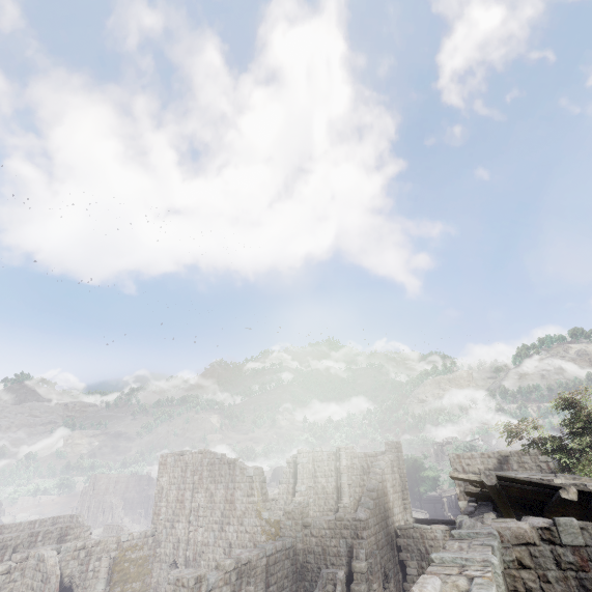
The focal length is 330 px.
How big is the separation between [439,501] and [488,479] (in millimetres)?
74054

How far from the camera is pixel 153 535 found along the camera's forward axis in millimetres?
28569

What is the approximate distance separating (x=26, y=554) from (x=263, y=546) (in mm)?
15486

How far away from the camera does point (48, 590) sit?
64.9ft

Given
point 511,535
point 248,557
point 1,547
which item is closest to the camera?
point 511,535

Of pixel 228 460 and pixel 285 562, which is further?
pixel 228 460

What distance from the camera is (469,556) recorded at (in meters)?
4.37

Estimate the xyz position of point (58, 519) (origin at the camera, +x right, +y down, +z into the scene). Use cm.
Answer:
(-2464, 2354, 3460)

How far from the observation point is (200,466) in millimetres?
29149

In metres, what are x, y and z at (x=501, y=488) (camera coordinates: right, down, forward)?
(5.67, 5.39, 9.08)

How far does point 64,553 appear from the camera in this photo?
23.1 metres

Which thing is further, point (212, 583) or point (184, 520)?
point (184, 520)

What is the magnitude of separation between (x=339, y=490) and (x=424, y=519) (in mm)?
7803

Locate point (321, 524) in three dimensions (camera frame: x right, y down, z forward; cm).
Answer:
(177, 1565, 2244)

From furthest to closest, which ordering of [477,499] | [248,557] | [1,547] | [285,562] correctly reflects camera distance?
1. [1,547]
2. [285,562]
3. [248,557]
4. [477,499]

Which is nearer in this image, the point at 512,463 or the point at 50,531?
the point at 512,463

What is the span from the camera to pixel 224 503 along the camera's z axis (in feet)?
88.5

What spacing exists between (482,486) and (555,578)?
2.95 m

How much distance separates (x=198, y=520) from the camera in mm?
27134

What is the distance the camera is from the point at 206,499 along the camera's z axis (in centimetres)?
2796

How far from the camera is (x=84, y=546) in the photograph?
24.1 meters

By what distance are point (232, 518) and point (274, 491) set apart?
31053 mm

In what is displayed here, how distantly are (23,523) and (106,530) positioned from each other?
49.4ft
